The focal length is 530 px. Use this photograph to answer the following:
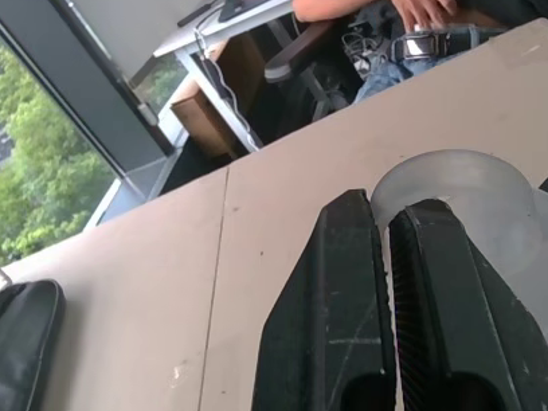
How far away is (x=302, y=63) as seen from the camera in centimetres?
100.8

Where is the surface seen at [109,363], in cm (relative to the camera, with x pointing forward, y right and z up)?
(43.2, -12.6, -12.2)

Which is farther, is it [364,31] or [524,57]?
[364,31]

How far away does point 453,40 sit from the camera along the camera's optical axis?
854mm

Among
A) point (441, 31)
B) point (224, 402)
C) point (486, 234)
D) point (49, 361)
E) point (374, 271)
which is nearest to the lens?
point (374, 271)

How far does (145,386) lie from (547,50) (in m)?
0.450

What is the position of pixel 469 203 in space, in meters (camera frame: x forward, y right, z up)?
(0.107, 0.040, 0.000)

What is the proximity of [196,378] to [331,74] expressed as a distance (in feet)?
2.657

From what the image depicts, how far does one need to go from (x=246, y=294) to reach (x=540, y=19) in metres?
0.411

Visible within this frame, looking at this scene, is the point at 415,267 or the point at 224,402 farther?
the point at 224,402

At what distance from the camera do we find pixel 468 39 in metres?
0.848

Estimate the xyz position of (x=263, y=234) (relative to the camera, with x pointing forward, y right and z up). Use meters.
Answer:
(0.470, -0.008, -0.025)

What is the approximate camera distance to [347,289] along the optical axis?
0.068m

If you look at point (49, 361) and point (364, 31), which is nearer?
point (49, 361)

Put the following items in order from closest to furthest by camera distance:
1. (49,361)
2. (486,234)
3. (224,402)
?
(486,234), (224,402), (49,361)

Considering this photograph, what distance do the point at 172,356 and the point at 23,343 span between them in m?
0.145

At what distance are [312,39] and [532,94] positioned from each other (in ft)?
2.138

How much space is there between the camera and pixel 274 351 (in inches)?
2.58

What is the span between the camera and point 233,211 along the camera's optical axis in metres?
0.522

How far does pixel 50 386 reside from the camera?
1.452 ft

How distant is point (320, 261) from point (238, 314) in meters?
0.340

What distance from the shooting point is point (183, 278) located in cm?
47.4

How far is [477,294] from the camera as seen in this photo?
2.61 inches
